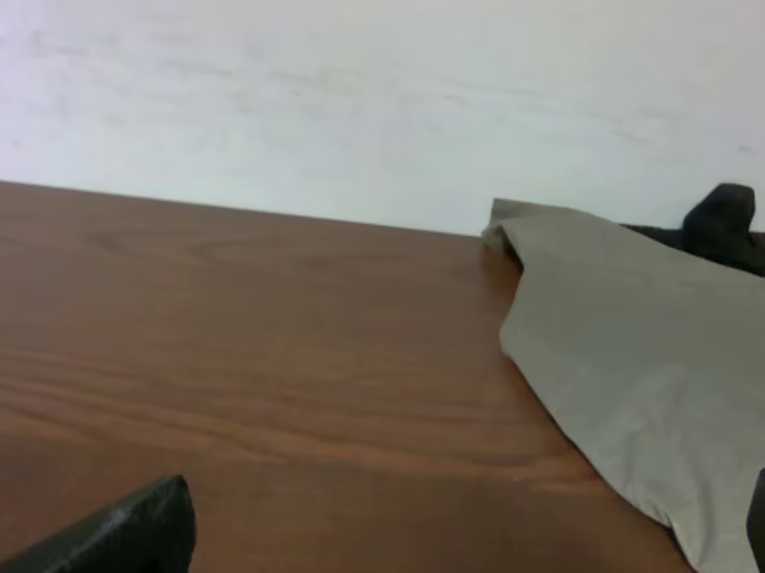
### Sideways, where's the khaki garment located at column 706, row 376 compared to the fingertips?
[1] 6.1 inches to the right
[2] 6.1 inches to the left
1

### Depth reading at the khaki garment located at column 706, row 376?
[1] 23.2 inches
[2] 14.6 inches
2

